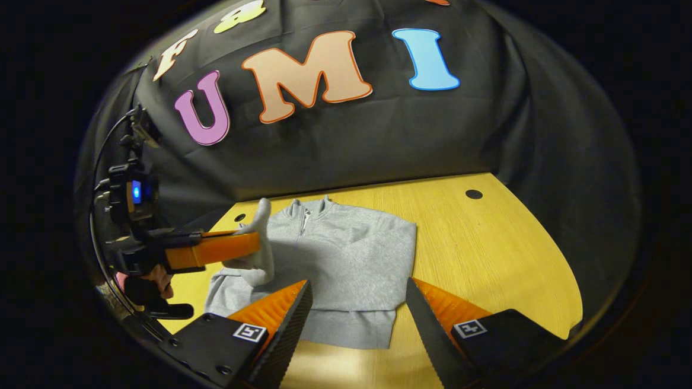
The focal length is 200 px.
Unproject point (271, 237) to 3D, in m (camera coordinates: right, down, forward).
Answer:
(-0.231, 0.147, 0.547)

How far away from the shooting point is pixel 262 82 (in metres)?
0.491

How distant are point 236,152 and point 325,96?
41.3 centimetres

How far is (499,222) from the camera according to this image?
1.245 ft

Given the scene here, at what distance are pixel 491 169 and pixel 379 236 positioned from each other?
1.907ft

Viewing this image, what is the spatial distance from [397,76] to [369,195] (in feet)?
1.515

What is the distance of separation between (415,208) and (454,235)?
0.507 feet

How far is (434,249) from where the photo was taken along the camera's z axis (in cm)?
36.4

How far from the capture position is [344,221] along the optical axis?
53.0cm

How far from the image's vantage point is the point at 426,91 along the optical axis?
0.490 meters

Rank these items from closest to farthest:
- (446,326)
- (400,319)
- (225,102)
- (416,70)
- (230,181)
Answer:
(446,326)
(400,319)
(416,70)
(225,102)
(230,181)

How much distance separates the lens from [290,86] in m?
0.509

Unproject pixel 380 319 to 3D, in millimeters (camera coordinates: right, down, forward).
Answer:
(53, 233, 247)

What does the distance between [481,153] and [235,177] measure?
977mm

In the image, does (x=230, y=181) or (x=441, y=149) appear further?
(x=230, y=181)

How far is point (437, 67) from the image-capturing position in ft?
1.431

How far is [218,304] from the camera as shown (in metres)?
0.306

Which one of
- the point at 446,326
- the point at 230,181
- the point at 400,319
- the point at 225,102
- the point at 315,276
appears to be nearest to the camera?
the point at 446,326

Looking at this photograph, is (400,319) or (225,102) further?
(225,102)

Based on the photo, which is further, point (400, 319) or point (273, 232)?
point (273, 232)

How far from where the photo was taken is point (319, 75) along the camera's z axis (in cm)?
48.8

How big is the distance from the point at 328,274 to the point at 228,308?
0.263 meters

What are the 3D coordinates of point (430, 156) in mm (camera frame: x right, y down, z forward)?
(285, -152, 597)
